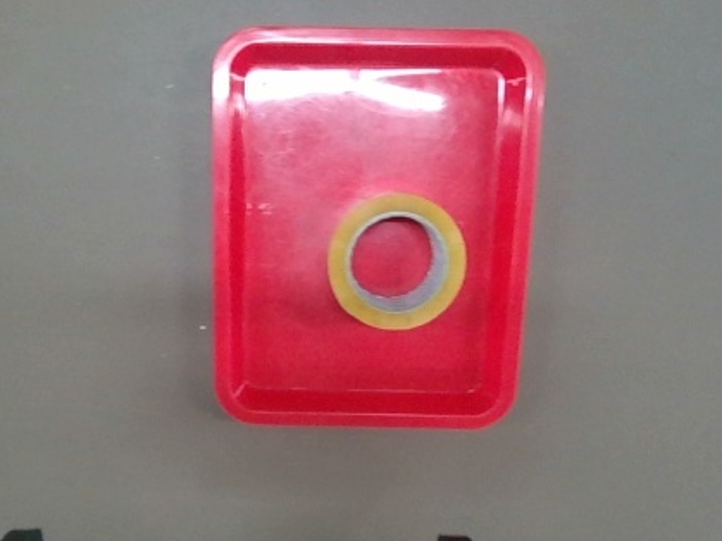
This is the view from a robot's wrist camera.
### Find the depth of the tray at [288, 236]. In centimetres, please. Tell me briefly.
58.4 centimetres from the camera.

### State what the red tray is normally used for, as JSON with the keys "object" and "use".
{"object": "red tray", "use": "holding or carrying items"}

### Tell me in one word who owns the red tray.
Unknown

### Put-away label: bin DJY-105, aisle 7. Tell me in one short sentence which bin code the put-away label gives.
The label gives bin code DJY-105.

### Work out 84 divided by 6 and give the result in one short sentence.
84 divided by 6 is 14.

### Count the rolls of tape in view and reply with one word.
One

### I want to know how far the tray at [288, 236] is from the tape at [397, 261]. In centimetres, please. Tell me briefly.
Approximately 9.8 centimetres.

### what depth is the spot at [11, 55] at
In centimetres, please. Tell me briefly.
Close to 54.1 centimetres.

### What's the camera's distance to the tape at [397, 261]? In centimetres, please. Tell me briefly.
About 59.6 centimetres.

